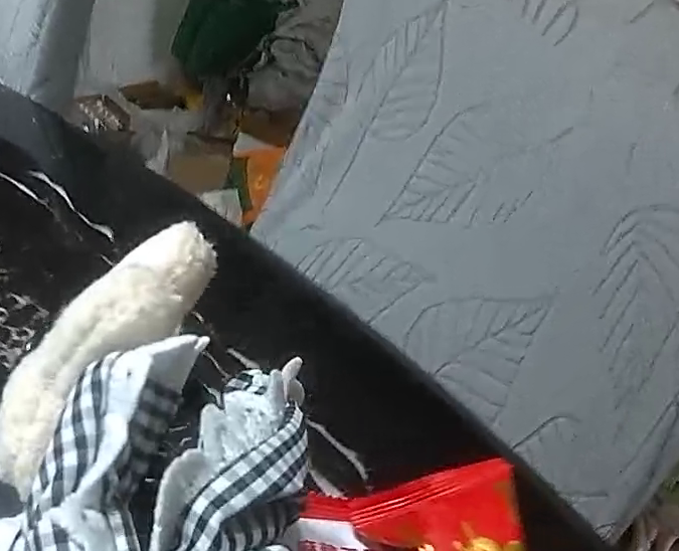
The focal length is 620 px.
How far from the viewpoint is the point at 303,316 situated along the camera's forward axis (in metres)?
0.266

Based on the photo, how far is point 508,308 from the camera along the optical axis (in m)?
0.454

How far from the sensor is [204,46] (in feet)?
6.265

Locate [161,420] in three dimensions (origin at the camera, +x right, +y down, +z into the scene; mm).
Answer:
(-28, 23, 92)

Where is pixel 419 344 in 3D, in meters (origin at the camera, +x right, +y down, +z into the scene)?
(0.063, 0.050, 0.475)

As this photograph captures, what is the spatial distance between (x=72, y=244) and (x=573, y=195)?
0.347 meters

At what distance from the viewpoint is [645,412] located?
40.9cm

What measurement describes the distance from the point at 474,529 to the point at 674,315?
32.5cm

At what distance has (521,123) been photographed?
45.4 cm

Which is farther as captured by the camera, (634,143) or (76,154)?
(634,143)

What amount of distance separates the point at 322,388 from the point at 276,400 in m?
0.123

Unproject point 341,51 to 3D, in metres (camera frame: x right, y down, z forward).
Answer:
(0.012, -0.192, 0.509)

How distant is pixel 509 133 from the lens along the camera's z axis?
459mm

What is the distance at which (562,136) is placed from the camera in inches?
17.43

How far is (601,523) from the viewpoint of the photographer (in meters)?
0.418

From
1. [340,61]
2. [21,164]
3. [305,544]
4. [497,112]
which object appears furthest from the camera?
[340,61]

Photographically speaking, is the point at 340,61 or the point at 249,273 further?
the point at 340,61

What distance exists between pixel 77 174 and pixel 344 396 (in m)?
0.196

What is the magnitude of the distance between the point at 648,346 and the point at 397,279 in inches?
7.91

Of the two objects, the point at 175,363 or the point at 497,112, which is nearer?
the point at 175,363

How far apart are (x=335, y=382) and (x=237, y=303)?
55mm

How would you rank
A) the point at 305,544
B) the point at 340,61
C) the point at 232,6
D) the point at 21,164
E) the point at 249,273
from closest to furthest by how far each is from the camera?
the point at 305,544 < the point at 249,273 < the point at 21,164 < the point at 340,61 < the point at 232,6

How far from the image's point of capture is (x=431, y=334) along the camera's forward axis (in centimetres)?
47.3
